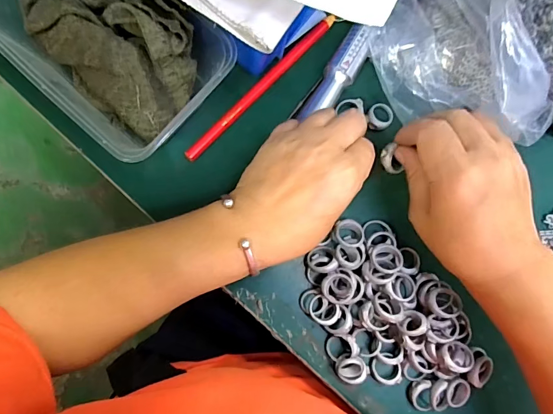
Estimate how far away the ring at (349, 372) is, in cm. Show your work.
Opposite edges: (335, 369), (367, 369)
Real size parallel to the image plane ≈ 2.5 cm
Size in pixels = 367 - 335 = 32 px
Focal length ≈ 380 px
Distance = focal length * real size / size in pixels = 380 * 2.5 / 32 = 29.7 cm
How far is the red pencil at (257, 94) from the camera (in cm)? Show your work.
Opposite edges: (187, 159), (334, 16)
Real size parallel to the image plane ≈ 16.2 cm
Size in pixels = sqrt((334 - 187)^2 + (159 - 16)^2) = 205 px
Distance = focal length * real size / size in pixels = 380 * 16.2 / 205 = 30.0 cm
